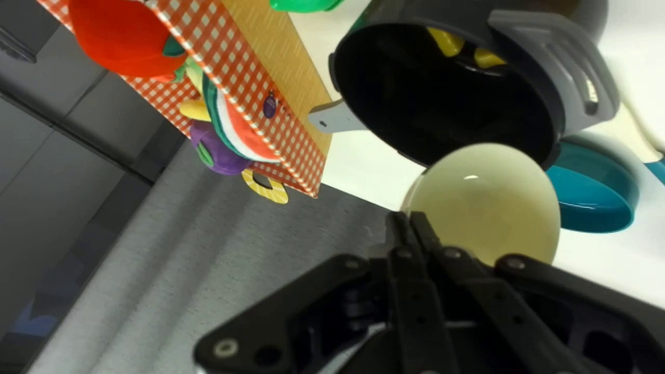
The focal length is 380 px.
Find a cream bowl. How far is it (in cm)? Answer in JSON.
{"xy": [493, 202], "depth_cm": 18.4}
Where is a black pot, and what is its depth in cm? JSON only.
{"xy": [415, 103], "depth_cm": 24.3}
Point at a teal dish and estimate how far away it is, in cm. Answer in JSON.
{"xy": [598, 202], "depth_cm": 31.7}
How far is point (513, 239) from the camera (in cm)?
18.2
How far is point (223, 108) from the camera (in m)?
0.31
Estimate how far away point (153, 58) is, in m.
0.28
